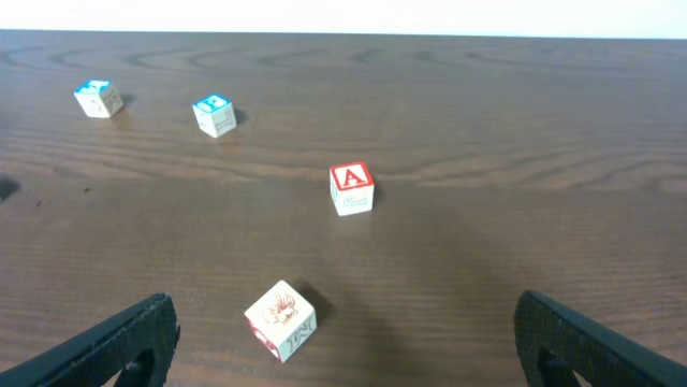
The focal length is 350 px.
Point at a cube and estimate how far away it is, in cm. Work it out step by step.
Position in the image: (97, 95)
Edge pixels: (88, 81), (109, 117)
Span in pixels = √((109 - 88)² + (117 - 81)²) = 42 px
Real span ≈ 4.4 cm
Distance from the camera = focal length × real span / span in pixels = 350 × 4.4 / 42 = 36.7 cm
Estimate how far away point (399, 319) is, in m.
0.23
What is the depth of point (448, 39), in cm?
54.7
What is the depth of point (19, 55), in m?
0.51
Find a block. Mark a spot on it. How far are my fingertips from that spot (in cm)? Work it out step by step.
Where the fingertips would meet: at (339, 320), depth ≈ 9.5 cm
Block: at (280, 316), depth ≈ 20.3 cm
Forward = object depth - fingertip depth = 20.3 - 9.5 = 10.8 cm
Right of the fingertips ≈ -3.4 cm
Down from the fingertips ≈ 3.8 cm
Total distance = √(forward² + right² + down²) = √(10.8² + (-3.4)² + 3.8²) = 11.9 cm
